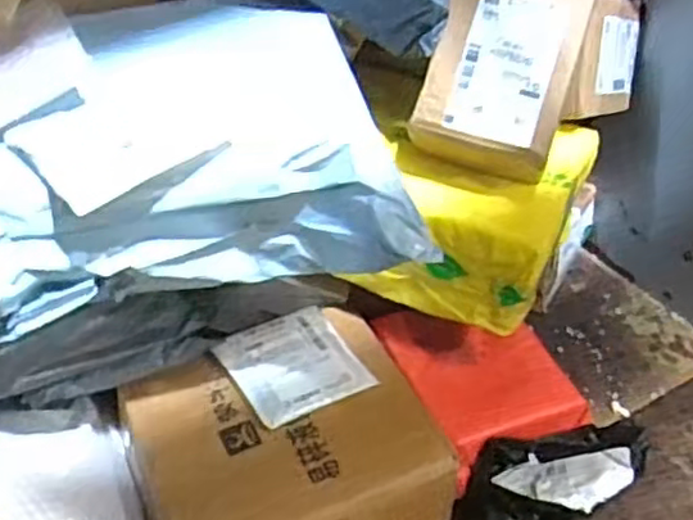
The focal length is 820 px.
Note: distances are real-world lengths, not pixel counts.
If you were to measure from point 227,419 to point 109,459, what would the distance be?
0.358ft

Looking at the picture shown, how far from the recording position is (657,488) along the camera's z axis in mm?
707

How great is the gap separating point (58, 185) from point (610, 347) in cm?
67.2

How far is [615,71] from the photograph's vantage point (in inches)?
33.30

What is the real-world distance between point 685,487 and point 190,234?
1.539 ft

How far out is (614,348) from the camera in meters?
0.96

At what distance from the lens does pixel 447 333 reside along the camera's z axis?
32.11 inches

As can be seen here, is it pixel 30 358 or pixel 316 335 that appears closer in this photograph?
pixel 30 358

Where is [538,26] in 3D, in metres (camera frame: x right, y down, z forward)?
(0.161, -0.196, 0.680)

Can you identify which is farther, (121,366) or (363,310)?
(363,310)

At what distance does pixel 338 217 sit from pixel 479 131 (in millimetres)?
161

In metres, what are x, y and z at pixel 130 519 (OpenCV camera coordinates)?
(-0.180, 0.216, 0.693)

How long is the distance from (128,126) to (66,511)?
12.25 inches

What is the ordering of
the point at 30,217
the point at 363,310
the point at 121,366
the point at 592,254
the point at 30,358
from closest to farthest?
the point at 30,217, the point at 30,358, the point at 121,366, the point at 363,310, the point at 592,254

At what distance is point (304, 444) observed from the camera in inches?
27.51

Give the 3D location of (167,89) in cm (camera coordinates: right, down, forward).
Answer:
(-13.7, -13.1, 62.8)

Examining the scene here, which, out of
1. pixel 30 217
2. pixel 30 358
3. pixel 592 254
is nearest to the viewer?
pixel 30 217

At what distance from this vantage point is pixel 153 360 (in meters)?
0.75

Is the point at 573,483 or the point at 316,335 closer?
the point at 573,483

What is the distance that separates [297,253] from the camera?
631 millimetres

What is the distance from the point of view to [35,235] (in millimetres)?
556

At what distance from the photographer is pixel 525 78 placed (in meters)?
0.68

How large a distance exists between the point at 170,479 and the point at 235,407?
3.32 inches
